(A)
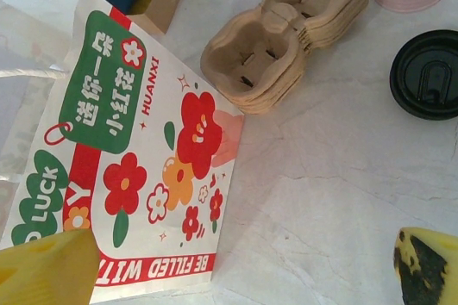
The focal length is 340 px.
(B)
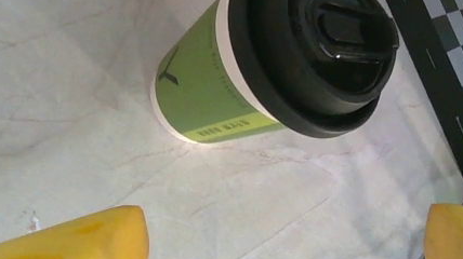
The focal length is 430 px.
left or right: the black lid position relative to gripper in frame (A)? right
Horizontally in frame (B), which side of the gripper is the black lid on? right
